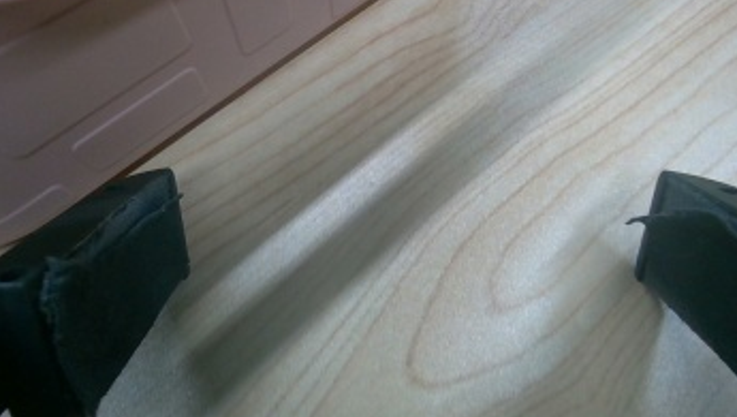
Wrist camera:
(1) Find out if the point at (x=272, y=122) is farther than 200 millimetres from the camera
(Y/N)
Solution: N
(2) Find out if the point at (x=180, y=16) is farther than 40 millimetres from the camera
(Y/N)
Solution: Y
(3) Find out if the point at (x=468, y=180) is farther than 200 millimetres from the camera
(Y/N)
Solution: N
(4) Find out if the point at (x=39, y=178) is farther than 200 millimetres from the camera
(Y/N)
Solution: N
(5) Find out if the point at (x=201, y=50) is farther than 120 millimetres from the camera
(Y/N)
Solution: N
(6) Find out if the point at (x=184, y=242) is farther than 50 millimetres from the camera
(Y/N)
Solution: Y
